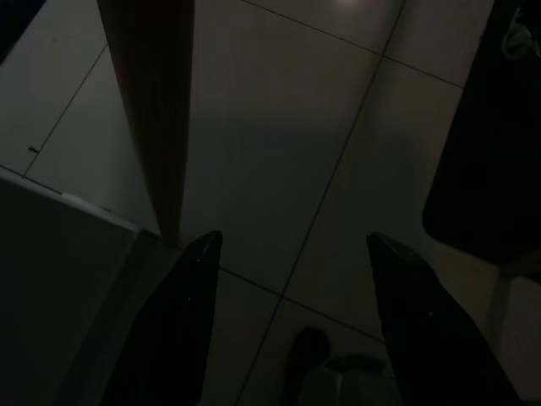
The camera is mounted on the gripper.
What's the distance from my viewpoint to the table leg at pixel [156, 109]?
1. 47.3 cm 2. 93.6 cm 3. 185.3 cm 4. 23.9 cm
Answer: 4.
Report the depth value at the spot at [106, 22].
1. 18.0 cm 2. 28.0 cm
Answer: 1.
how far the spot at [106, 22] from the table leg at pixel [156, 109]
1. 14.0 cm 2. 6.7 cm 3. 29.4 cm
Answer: 2.
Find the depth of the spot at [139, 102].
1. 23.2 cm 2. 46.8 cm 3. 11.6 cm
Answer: 1.
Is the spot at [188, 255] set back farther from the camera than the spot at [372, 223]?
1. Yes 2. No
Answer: 2.
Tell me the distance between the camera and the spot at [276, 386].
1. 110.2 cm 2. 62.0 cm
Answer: 2.
